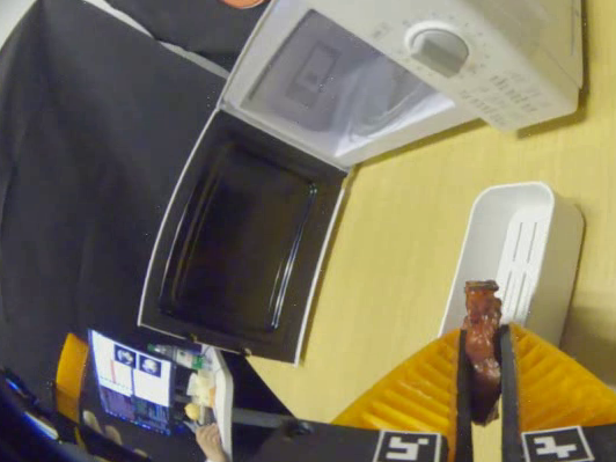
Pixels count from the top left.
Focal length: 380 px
Relative to the camera, the white dish at column 518, row 253 sits at a depth of 0.238 meters.
Of the white microwave oven at column 442, row 36 and the surface at column 420, row 237, the lower depth value goes to the white microwave oven at column 442, row 36.
The direct distance between the white microwave oven at column 442, row 36 and the white dish at column 518, row 253 works out to 0.186 meters.
From where the picture was taken, the surface at column 192, row 161 is about 0.492 meters away.
Measured from the camera, the surface at column 586, row 190 is 0.208 meters away.
From the viewpoint of this photo, the surface at column 424, row 237 is 0.377 meters away.
